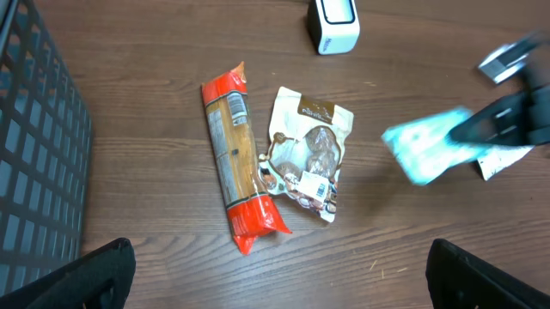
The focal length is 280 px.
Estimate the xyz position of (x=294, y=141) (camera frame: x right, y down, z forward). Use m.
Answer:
(0.031, -0.025, 0.484)

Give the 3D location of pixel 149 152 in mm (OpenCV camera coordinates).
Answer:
(-205, -5, 448)

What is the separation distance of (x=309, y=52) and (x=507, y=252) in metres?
0.538

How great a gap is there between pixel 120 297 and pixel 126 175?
38.4 centimetres

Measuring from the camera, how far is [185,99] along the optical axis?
1.635ft

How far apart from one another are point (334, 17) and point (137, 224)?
0.522m

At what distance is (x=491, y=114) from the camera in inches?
13.33

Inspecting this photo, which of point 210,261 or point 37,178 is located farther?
point 210,261

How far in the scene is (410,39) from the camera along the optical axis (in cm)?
68.7

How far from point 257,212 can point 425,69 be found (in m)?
0.544

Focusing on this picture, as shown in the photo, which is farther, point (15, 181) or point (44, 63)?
point (44, 63)

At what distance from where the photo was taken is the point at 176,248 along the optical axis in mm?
400

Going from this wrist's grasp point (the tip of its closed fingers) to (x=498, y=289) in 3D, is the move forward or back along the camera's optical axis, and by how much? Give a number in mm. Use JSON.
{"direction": "back", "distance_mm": 32}

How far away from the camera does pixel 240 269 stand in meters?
0.405

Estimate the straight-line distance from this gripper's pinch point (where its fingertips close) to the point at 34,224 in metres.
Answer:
0.257

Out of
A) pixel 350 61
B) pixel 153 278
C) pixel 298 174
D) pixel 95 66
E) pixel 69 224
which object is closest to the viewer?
pixel 69 224

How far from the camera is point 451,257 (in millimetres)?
79

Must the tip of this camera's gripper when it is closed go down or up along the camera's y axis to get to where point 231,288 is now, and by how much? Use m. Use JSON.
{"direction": "down", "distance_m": 0.155}

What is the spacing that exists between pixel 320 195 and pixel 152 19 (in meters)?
0.480

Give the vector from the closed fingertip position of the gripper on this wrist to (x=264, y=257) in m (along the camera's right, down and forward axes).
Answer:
(-0.017, 0.120, 0.322)

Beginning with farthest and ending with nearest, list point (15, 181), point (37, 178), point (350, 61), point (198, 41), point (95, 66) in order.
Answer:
1. point (350, 61)
2. point (198, 41)
3. point (95, 66)
4. point (37, 178)
5. point (15, 181)

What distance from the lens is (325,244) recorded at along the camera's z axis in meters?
0.443

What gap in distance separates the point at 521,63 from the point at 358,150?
10.22 inches

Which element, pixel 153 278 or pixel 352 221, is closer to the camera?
pixel 153 278

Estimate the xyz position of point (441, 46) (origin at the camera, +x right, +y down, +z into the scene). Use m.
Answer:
(0.418, -0.275, 0.700)

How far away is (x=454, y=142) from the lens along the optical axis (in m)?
0.356

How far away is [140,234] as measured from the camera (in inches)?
15.65
